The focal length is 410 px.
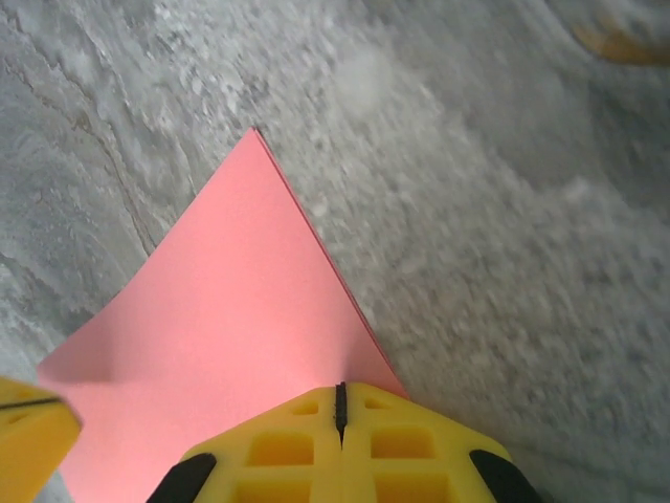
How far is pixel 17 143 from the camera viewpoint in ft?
0.592

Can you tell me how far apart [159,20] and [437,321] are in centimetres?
9.8

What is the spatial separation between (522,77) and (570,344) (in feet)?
0.133

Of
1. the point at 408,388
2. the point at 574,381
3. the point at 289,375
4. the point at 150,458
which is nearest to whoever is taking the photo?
the point at 574,381

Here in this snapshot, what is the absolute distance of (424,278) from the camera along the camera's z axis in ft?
0.247

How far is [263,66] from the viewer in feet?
0.279

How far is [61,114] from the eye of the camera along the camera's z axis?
14.7 centimetres

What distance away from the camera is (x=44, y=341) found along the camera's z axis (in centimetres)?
23.8

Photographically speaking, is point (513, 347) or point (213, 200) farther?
point (213, 200)

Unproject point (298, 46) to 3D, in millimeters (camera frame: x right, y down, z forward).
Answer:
(-7, -40, 78)

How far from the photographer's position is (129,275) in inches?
5.82

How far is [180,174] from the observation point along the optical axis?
4.42 inches

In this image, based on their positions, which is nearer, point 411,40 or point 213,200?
point 411,40

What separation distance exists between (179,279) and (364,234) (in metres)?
0.072

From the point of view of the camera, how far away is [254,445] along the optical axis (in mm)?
68

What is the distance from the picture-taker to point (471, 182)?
0.215 ft

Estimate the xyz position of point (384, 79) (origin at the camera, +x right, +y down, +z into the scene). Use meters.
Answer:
(0.008, -0.030, 0.070)

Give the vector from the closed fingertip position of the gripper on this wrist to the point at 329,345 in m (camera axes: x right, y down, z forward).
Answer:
(-0.003, -0.014, 0.001)

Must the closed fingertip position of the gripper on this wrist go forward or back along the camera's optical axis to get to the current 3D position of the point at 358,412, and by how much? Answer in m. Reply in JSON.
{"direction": "back", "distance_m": 0.017}

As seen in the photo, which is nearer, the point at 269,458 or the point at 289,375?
the point at 269,458

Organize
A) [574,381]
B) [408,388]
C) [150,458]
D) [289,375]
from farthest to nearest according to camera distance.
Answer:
[150,458]
[289,375]
[408,388]
[574,381]

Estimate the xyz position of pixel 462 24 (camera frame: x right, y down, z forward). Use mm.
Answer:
(19, -34, 60)

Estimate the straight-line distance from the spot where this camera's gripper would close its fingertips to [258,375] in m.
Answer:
0.031

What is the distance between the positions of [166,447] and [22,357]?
191 millimetres

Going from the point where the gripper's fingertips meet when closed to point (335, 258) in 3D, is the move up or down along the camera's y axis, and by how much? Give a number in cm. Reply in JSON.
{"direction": "up", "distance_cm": 3.4}

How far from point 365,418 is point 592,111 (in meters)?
0.060

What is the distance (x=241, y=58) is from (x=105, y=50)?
2.34 inches
